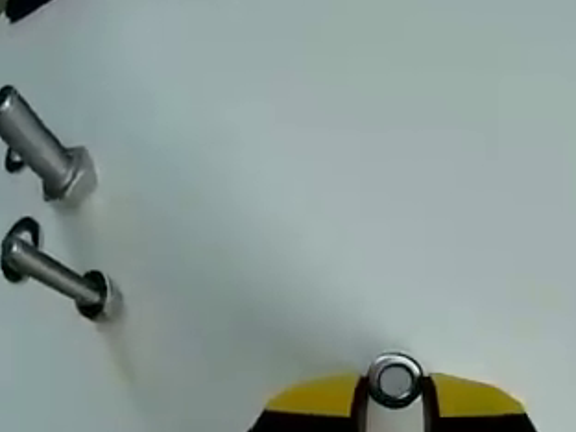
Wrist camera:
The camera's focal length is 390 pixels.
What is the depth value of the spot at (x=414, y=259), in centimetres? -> 13.9
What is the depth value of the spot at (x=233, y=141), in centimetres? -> 17.8
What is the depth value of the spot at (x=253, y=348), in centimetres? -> 13.5
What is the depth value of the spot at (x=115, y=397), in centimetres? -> 13.5
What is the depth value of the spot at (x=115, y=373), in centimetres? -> 13.9
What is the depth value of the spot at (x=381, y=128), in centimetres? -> 16.8
